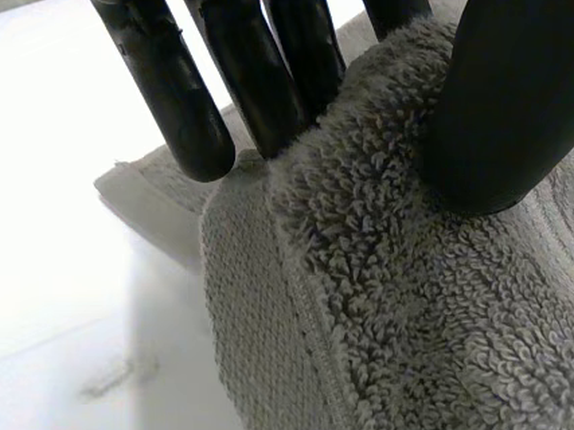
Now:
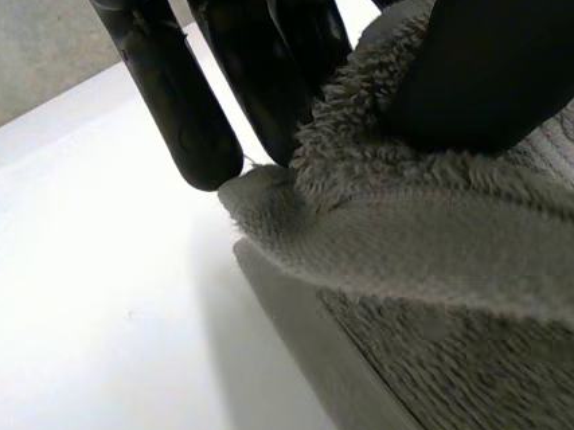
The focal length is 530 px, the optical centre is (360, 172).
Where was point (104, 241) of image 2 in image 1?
[23, 146]
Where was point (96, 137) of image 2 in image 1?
[34, 57]
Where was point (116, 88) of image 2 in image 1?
[68, 10]
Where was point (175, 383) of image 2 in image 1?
[59, 256]
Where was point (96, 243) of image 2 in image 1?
[16, 147]
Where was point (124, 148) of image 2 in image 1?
[58, 71]
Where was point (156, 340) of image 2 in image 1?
[51, 225]
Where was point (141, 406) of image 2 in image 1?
[28, 269]
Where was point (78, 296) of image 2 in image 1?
out of view
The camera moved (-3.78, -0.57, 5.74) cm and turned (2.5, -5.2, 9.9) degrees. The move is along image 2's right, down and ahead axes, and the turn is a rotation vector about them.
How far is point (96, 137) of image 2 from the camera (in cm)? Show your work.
Match in image 1: (34, 57)
Lens distortion: small
Without the rotation = (34, 57) rotated by (-2.5, 5.2, -9.9) degrees = (87, 136)
Shift in x = 87 - 96 = -9 px, too small to triangulate
Depth: about 40.9 cm
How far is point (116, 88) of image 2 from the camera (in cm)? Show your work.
Match in image 1: (68, 10)
Lens distortion: small
Without the rotation = (68, 10) rotated by (-2.5, 5.2, -9.9) degrees = (110, 87)
Shift in x = 110 - 116 = -6 px, too small to triangulate
Depth: about 50.2 cm
